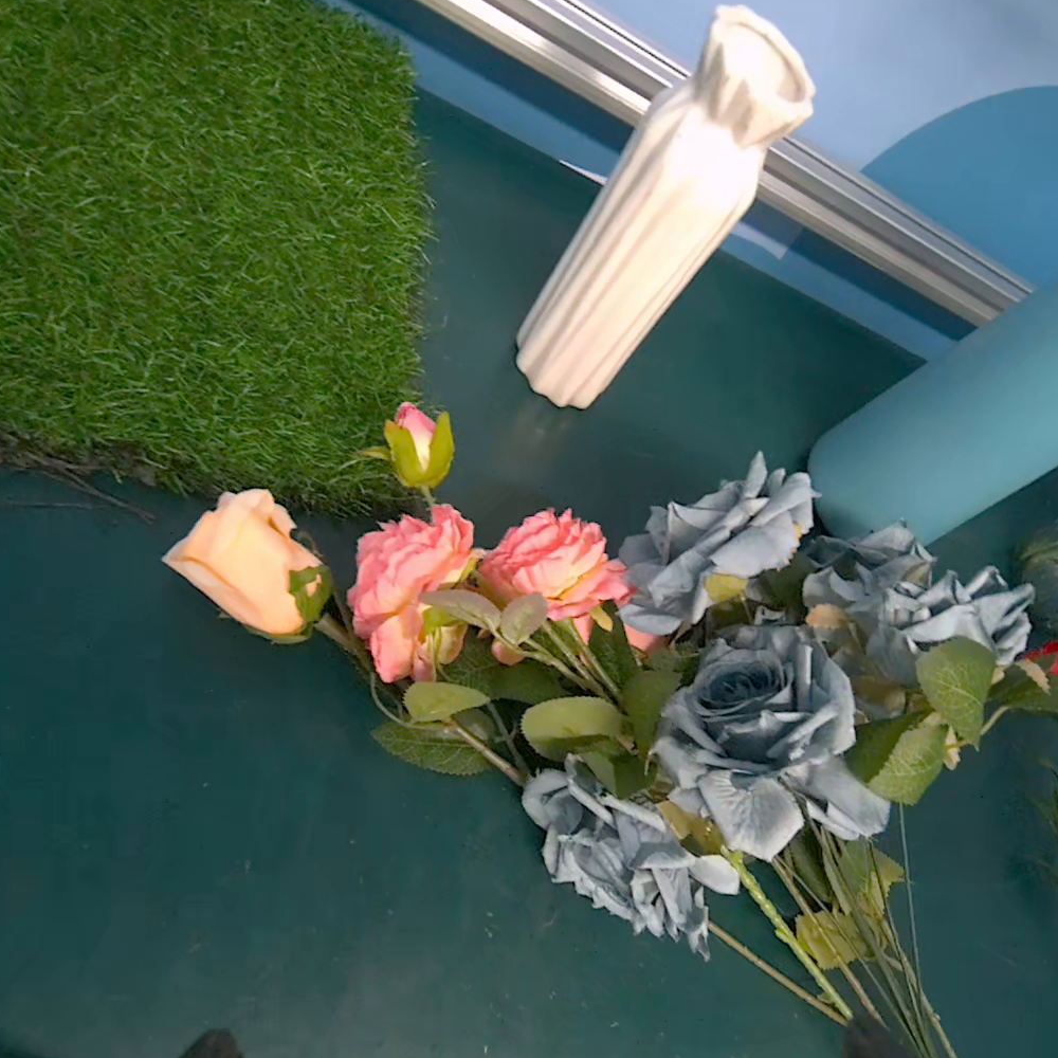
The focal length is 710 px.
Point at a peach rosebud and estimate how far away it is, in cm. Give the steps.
Location: (237, 554)
Endpoints: (222, 607), (291, 521)
Span in pixels = √((291 − 222)² + (607 − 521)²) = 110 px
Physical span ≈ 4.1 cm
Distance from the camera = focal length × physical span / span in pixels = 710 × 4.1 / 110 = 26.5 cm
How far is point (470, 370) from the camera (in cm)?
38.4
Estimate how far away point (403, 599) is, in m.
0.276
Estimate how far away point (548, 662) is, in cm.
31.1
